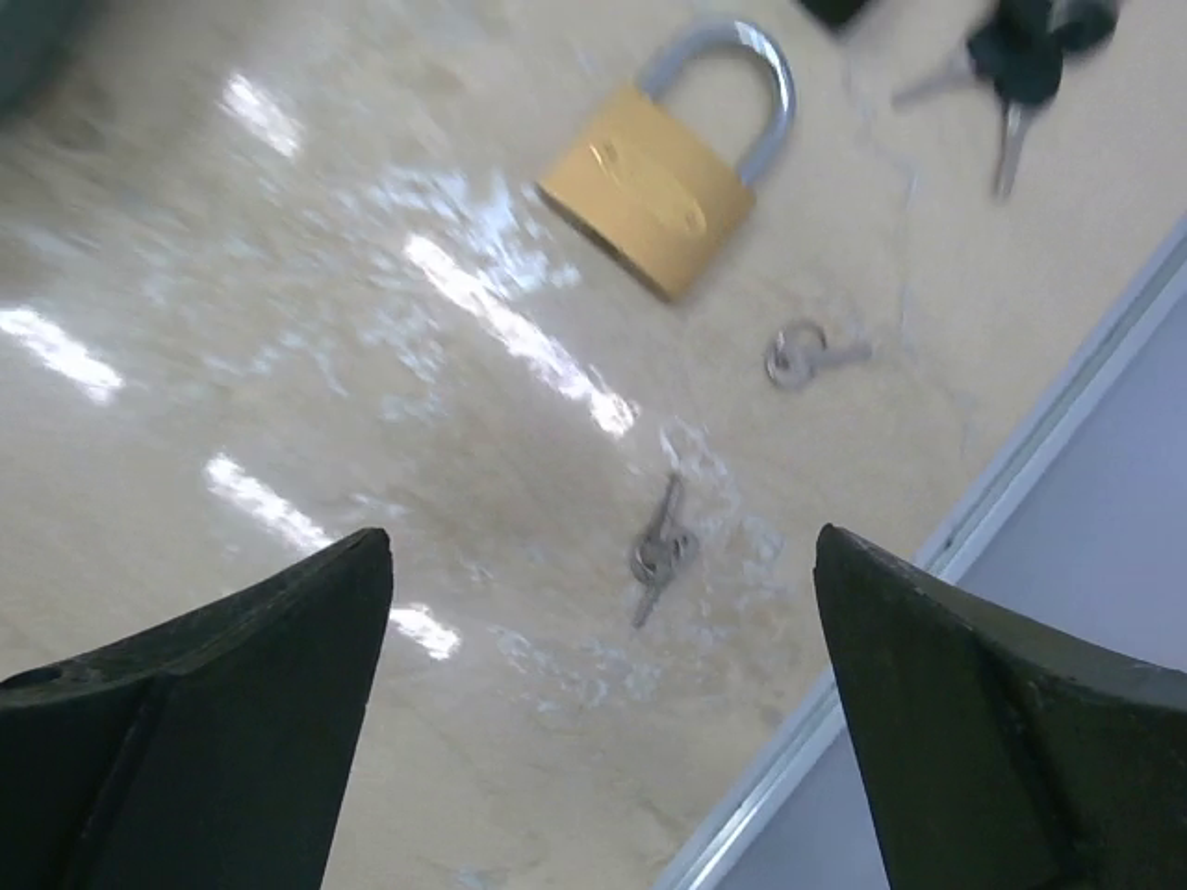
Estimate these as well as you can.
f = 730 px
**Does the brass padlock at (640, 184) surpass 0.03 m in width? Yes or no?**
Yes.

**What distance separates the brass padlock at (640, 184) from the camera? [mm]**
Close to 264 mm.

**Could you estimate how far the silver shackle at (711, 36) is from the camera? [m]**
Its depth is about 0.278 m.

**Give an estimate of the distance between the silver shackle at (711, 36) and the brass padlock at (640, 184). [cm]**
I'd say 7.0 cm.

